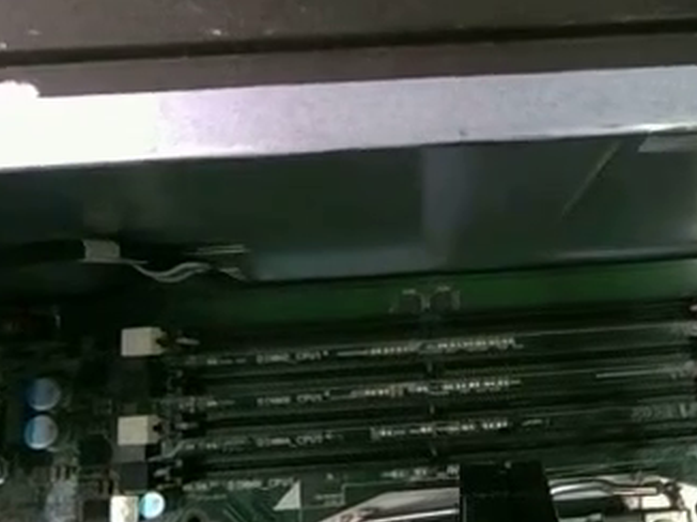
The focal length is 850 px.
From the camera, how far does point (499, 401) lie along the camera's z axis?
216 mm

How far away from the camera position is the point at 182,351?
222 mm

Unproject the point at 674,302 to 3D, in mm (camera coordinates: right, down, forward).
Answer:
(85, 11, 215)

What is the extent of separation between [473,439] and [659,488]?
0.05 m

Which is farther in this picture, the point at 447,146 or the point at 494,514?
the point at 494,514

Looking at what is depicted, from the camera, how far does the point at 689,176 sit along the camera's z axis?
0.456 ft

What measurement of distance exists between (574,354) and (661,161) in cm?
9.6

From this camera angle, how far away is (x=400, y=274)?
0.716 ft

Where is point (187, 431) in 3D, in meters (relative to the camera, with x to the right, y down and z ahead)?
(-0.038, 0.041, 0.217)

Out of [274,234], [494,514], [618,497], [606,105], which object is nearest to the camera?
[606,105]

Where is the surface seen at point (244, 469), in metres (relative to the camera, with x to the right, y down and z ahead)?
(-0.025, 0.051, 0.219)

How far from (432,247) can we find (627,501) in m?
0.08

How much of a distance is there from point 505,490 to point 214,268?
103 mm

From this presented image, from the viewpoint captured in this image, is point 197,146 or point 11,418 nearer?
point 197,146

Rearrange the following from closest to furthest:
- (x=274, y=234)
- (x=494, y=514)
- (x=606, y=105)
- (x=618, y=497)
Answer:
1. (x=606, y=105)
2. (x=494, y=514)
3. (x=274, y=234)
4. (x=618, y=497)

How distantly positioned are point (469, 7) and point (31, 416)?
0.600 ft

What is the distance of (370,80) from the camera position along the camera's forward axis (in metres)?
0.08

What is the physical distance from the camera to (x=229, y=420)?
0.724 feet

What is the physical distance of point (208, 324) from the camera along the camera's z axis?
0.23 metres

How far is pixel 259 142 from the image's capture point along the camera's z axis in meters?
0.08

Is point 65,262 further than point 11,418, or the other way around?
point 11,418

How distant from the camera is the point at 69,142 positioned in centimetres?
8.0

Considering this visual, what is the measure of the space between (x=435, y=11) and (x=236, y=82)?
2.0 cm
